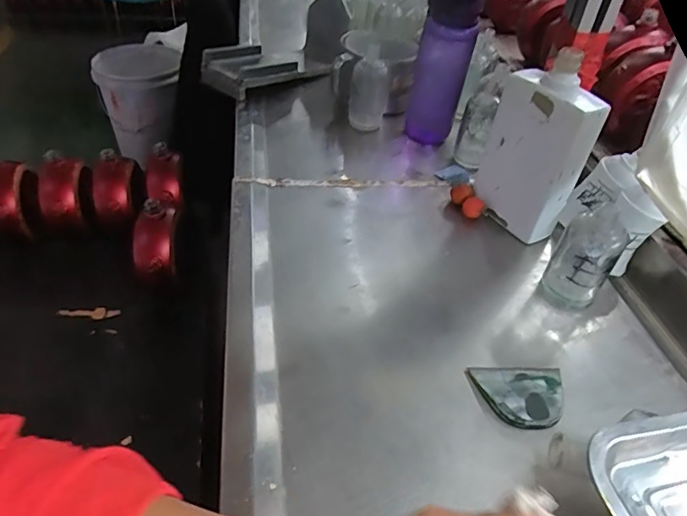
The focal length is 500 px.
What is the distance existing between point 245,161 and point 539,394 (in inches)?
17.46

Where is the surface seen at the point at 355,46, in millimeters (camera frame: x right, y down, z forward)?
(20, -359, 839)

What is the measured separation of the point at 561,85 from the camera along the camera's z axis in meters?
0.51

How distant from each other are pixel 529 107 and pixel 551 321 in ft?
0.77

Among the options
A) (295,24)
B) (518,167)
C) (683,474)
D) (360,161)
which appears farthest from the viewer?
(295,24)

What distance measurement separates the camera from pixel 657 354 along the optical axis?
19.19 inches

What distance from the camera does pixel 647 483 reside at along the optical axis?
32.9 cm

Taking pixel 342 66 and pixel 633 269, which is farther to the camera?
pixel 342 66

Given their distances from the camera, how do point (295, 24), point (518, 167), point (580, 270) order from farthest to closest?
point (295, 24) → point (518, 167) → point (580, 270)

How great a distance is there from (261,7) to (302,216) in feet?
2.57

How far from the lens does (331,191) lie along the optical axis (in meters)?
0.66

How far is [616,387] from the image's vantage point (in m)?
0.50

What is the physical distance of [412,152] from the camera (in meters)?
0.76

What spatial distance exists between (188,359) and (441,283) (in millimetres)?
372

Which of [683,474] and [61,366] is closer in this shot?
[683,474]

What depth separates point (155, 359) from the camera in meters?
0.72

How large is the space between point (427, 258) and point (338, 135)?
9.61 inches

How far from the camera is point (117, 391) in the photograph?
2.247 ft

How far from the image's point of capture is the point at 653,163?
364 mm

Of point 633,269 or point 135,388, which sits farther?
point 135,388

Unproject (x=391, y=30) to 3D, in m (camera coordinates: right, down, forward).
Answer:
(0.095, -0.446, 0.972)

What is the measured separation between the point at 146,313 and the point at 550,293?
586mm

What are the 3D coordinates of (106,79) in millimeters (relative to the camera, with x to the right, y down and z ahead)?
(-753, -565, 1579)
